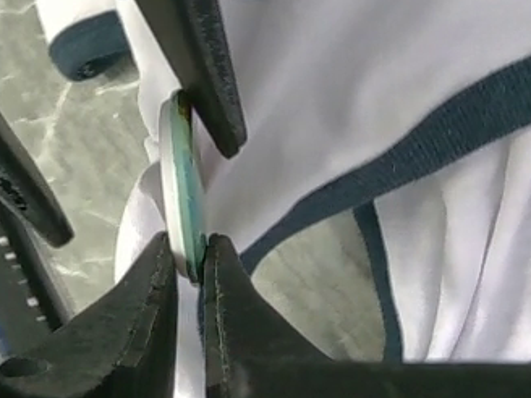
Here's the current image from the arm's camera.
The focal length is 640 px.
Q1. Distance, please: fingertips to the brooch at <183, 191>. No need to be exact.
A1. 1 in.

